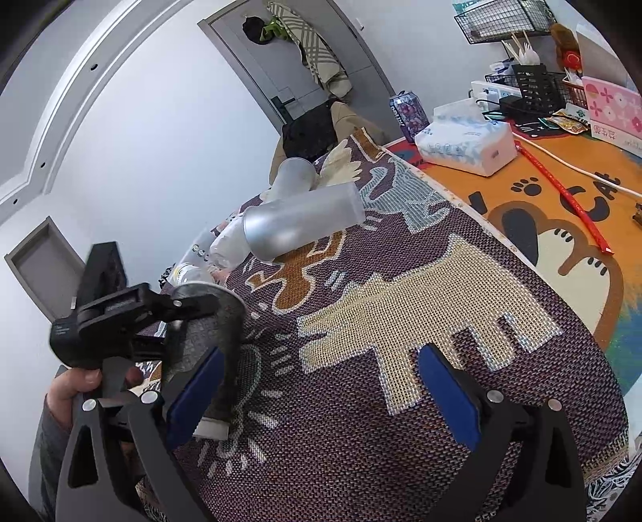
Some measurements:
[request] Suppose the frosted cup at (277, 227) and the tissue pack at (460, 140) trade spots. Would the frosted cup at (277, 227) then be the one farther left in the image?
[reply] no
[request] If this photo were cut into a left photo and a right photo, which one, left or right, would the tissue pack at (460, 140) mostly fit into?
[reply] right
